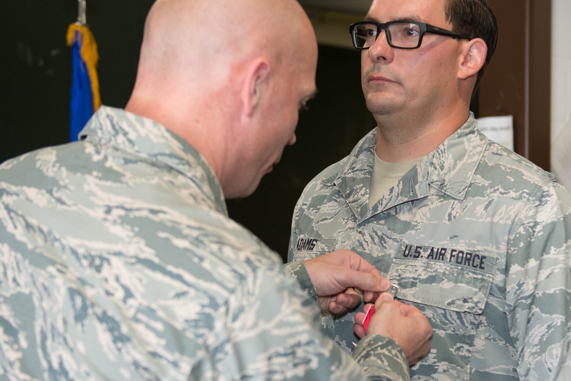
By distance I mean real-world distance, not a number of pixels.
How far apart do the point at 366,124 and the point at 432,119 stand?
7.06ft

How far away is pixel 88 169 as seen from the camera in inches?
30.5

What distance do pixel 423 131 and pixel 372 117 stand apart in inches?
87.7

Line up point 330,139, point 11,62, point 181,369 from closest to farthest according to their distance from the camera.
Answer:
point 181,369 → point 11,62 → point 330,139

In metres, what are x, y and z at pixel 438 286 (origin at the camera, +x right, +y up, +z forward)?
(0.32, -0.20, 1.31)

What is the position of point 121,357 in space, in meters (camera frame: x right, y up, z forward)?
(-0.18, -0.18, 0.69)

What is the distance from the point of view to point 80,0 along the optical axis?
2.44 m

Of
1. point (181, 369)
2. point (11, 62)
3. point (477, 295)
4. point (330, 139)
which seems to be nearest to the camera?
point (181, 369)

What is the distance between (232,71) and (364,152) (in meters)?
0.85

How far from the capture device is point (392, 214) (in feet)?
4.73

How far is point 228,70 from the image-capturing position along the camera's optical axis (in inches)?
33.0

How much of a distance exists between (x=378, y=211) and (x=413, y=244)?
0.13 metres

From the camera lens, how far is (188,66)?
844 mm

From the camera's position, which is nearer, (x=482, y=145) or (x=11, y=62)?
(x=482, y=145)

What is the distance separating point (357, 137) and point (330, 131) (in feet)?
0.58

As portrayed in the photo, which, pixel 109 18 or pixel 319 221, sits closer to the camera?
pixel 319 221

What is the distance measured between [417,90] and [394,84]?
0.19ft

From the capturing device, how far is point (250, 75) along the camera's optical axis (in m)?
0.84

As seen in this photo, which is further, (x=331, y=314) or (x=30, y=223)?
(x=331, y=314)

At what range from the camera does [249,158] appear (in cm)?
90

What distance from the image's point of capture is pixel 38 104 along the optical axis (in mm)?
2579

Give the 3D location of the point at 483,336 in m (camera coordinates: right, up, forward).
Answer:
(0.40, -0.30, 1.26)

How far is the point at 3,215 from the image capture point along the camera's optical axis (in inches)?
30.5
